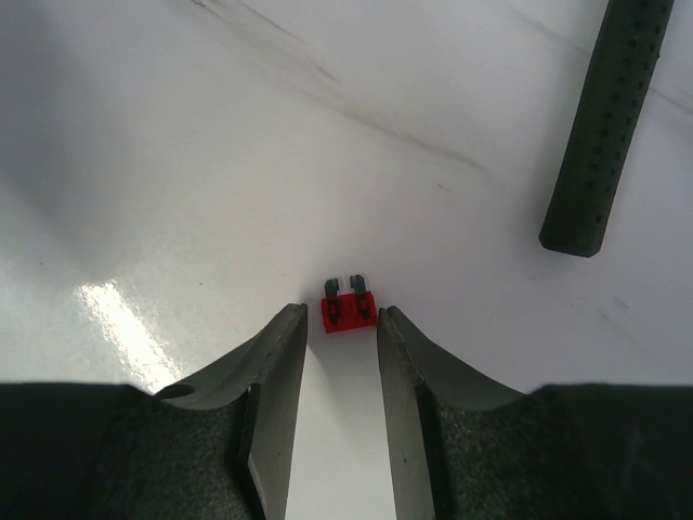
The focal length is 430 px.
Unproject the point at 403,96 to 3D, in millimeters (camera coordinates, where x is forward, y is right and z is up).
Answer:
(139, 18, 54)

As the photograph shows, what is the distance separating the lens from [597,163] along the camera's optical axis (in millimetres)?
129

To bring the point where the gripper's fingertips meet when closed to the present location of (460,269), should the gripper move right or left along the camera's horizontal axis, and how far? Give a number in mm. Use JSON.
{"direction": "right", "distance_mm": 45}

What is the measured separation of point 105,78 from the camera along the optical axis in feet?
0.449

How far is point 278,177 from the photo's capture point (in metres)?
0.143

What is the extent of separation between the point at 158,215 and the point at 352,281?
0.070m

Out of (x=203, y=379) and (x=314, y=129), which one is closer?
(x=203, y=379)

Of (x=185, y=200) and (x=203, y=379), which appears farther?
(x=185, y=200)

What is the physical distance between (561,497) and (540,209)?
0.128 meters

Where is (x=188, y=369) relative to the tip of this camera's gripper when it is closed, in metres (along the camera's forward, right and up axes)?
(0.005, -0.053, -0.021)

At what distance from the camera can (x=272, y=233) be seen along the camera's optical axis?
0.479 ft

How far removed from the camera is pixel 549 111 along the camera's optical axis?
140 mm

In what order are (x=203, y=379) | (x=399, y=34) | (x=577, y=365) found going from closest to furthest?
1. (x=203, y=379)
2. (x=399, y=34)
3. (x=577, y=365)

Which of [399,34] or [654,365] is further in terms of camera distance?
[654,365]

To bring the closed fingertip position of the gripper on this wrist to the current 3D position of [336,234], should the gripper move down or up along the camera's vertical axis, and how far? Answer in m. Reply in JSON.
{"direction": "up", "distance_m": 0.028}

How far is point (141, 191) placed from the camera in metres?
0.143

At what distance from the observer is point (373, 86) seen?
138 millimetres

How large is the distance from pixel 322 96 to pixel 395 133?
2.7cm

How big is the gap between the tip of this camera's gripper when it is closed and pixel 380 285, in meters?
0.019

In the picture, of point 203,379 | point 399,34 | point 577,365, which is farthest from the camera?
point 577,365

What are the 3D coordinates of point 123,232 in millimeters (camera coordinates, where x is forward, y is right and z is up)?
(145, -78, 10)

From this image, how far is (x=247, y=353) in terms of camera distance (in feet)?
0.314

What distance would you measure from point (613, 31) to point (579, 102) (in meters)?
0.020

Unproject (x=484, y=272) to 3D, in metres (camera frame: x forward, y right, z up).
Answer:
(0.149, 0.047, -0.003)

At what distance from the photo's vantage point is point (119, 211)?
0.473 ft

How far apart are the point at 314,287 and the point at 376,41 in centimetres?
8.4
